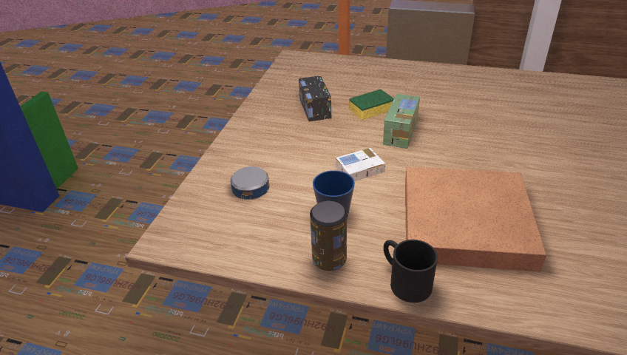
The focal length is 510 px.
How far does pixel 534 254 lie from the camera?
91.2 centimetres

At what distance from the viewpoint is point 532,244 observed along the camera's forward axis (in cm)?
93.0

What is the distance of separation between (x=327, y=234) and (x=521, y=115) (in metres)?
0.757

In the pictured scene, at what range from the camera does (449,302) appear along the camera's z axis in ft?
2.917

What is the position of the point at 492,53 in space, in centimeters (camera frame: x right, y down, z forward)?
(77.1, -53.3, 219.5)

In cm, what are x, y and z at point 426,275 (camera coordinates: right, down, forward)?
(19.0, 16.4, 85.3)

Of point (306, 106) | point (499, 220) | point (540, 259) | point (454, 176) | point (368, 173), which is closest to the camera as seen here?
point (540, 259)

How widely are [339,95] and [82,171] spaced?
1.521 meters

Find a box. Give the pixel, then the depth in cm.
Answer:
(401, 120), 122.6 cm

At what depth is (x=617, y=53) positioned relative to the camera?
2.060 m

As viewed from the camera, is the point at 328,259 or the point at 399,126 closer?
the point at 328,259

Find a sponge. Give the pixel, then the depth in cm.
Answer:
[370,104], 136.7 cm

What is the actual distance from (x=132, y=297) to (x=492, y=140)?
1.326 m

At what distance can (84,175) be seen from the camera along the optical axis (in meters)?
2.401

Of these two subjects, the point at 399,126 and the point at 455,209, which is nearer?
the point at 455,209

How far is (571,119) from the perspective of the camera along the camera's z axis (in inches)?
52.76

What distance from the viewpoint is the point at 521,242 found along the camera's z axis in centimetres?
93.4

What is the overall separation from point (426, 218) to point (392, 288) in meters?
0.166

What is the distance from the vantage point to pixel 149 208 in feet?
7.204
